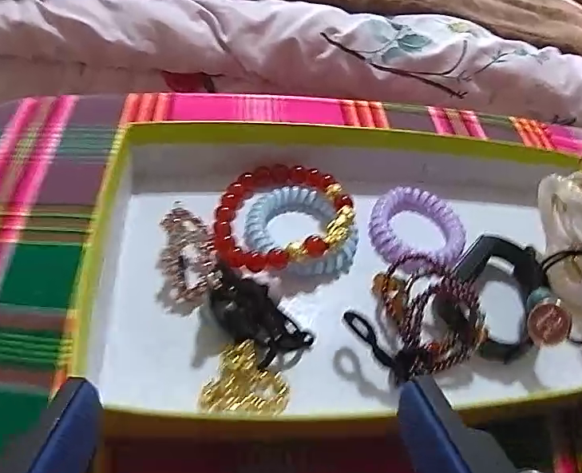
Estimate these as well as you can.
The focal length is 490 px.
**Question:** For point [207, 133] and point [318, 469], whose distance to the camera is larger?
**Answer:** Point [207, 133]

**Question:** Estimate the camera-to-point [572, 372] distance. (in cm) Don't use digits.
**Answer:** Twenty-one centimetres

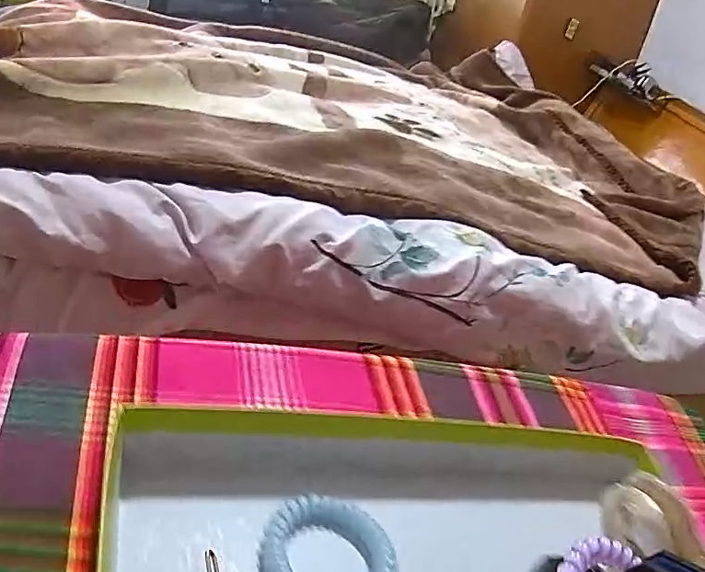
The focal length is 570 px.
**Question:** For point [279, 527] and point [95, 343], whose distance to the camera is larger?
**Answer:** Point [95, 343]

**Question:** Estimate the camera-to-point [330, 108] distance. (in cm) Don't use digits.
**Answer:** One hundred two centimetres

